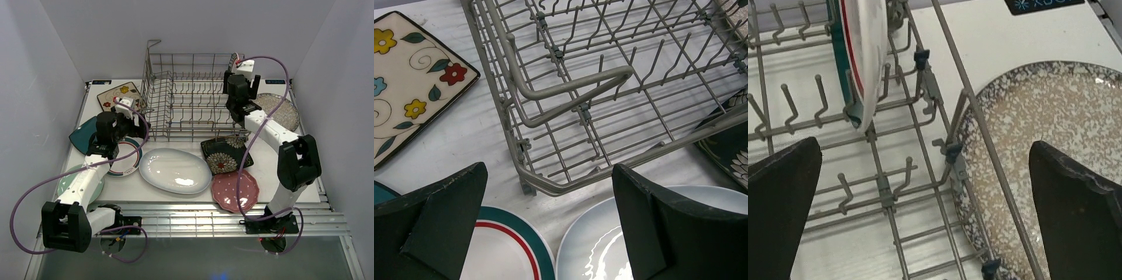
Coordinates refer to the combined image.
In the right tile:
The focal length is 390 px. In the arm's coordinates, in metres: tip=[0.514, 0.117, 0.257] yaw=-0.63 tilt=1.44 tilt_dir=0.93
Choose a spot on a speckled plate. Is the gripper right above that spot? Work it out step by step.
Speckled plate: pixel (1090, 140)
Going straight down, the gripper lands at: (914, 262)
Gap right in the image ≈ 0.185 m
Gap up in the image ≈ 0.127 m
Image right, in the arm's axes = (cos(yaw), sin(yaw)) = (cos(-0.63), sin(-0.63)) = (0.808, -0.589)
Image up, in the arm's axes = (-sin(yaw), cos(yaw)) = (0.589, 0.808)
Move = gap right × image right + gap up × image up = 0.185 × (0.808, -0.589) + 0.127 × (0.589, 0.808) = (0.224, -0.006) m
Target = tip + move = (0.514, 0.117) + (0.224, -0.006) = (0.738, 0.111) m
Length of the move = √(0.224² + (-0.006)²) = 0.224 m
Lined up (within 0.02 m)? 0.224 ≥ 0.02, so no
